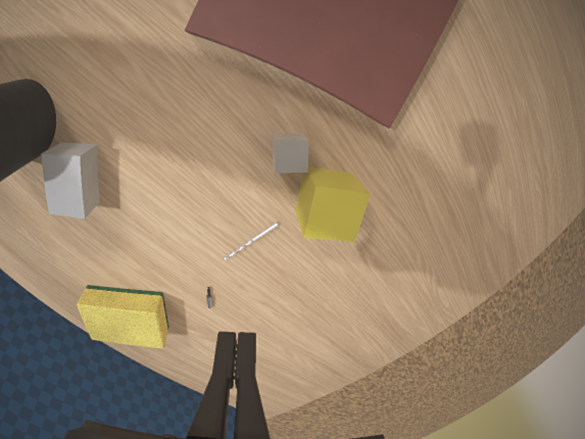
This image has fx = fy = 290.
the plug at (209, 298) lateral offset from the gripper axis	Left: 0.051 meters
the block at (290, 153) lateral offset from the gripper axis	Right: 0.034 meters
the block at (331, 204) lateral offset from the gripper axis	Right: 0.068 meters
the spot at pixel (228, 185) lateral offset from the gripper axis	Left: 0.021 meters
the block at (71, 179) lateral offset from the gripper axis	Left: 0.158 meters
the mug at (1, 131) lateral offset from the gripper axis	Left: 0.183 meters
